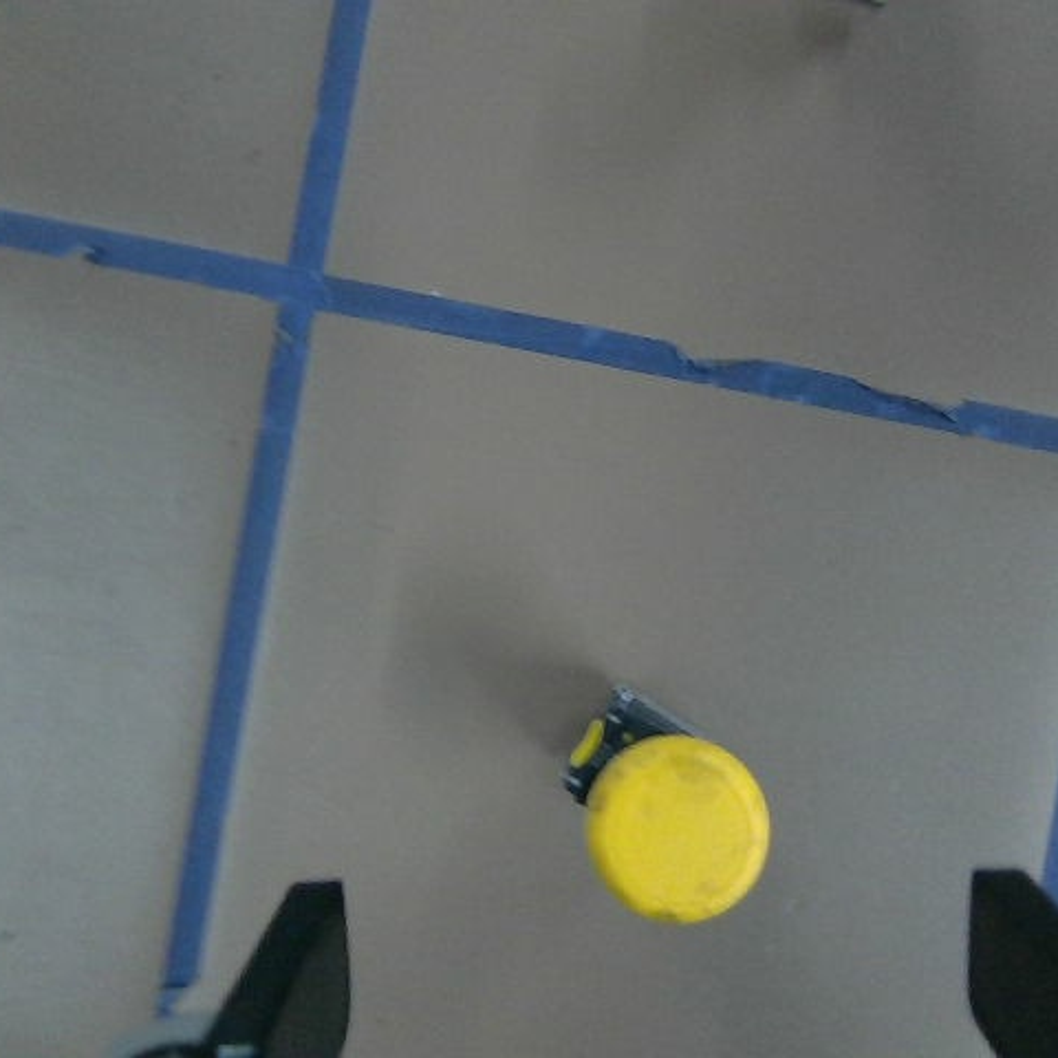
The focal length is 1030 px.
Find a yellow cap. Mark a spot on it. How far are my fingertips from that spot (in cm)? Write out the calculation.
Where the fingertips would meet: at (650, 898), depth ≈ 16.0 cm
Yellow cap: at (675, 825), depth ≈ 21.6 cm
Forward = object depth − fingertip depth = 21.6 − 16.0 = 5.6 cm
Right of the fingertips ≈ 0.9 cm
Down from the fingertips ≈ 0.5 cm
Straight-line distance = √(forward² + right² + down²) = √(5.6² + 0.9² + 0.5²) = 5.7 cm
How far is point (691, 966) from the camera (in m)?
0.290
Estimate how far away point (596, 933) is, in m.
0.289
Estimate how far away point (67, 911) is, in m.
0.286
